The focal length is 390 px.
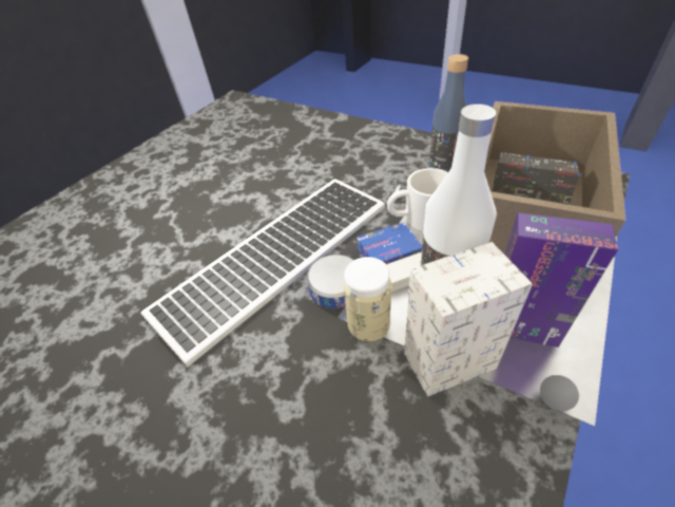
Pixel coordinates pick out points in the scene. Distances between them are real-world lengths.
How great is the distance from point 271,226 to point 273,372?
0.917 ft

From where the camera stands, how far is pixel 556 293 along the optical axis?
447mm

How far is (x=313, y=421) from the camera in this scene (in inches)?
18.65

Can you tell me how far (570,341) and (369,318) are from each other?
10.64 inches

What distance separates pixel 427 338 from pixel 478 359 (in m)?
0.086

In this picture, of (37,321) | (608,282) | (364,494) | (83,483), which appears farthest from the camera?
(37,321)

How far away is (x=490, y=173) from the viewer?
0.785 meters

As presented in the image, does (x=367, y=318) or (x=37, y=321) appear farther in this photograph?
(x=37, y=321)

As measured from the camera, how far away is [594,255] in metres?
0.396

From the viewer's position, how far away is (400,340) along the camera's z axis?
1.773 feet

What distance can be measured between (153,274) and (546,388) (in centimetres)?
61.1

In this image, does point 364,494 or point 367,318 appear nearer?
point 364,494

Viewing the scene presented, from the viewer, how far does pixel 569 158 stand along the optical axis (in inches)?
29.80

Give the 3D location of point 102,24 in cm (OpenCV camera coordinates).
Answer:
(-135.6, -131.9, 225.9)

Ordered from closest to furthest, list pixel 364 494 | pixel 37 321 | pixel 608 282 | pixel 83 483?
pixel 364 494
pixel 83 483
pixel 608 282
pixel 37 321

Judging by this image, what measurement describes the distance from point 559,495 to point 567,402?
93 millimetres

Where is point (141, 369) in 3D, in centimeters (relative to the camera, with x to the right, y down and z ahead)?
(-27.2, 16.1, 54.4)

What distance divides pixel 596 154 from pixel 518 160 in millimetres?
145

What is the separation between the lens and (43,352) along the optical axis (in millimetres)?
577

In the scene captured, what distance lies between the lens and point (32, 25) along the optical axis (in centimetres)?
198.7

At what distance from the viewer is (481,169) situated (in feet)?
1.266

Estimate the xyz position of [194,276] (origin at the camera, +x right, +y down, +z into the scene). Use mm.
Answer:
(-234, 37, 641)
